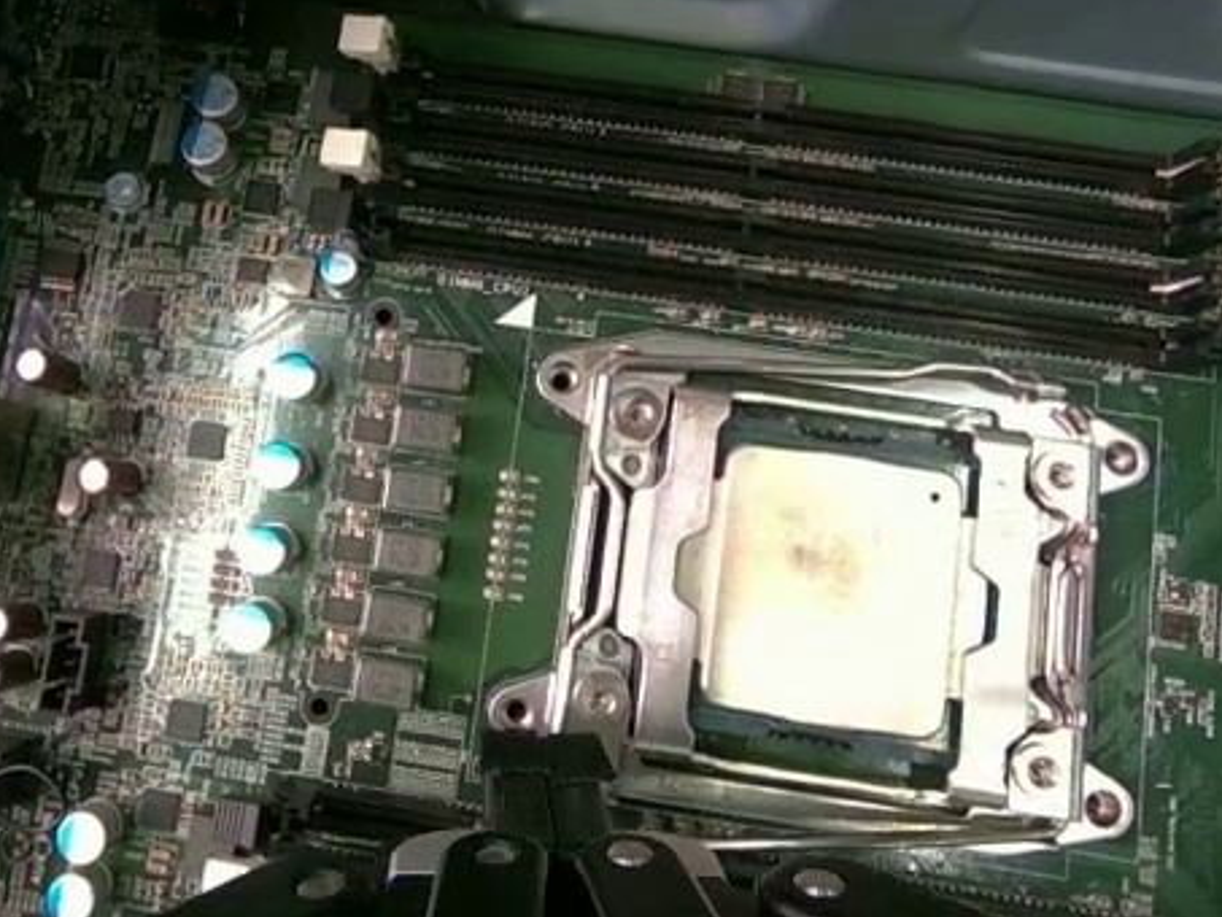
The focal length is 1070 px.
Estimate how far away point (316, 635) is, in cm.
17.8
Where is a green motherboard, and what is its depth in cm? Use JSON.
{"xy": [176, 287], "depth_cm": 18.9}
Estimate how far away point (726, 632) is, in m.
0.169
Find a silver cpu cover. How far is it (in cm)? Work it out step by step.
Pixel: (834, 554)
Opposite edges: (570, 571), (1088, 622)
Span in pixels = sqrt((1088 - 570)**2 + (622 - 571)**2) = 521 px
Real span ~ 8.2 cm
Depth = focal length * real span / span in pixels = 1070 * 8.2 / 521 = 16.8 cm
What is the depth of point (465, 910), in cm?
9.8
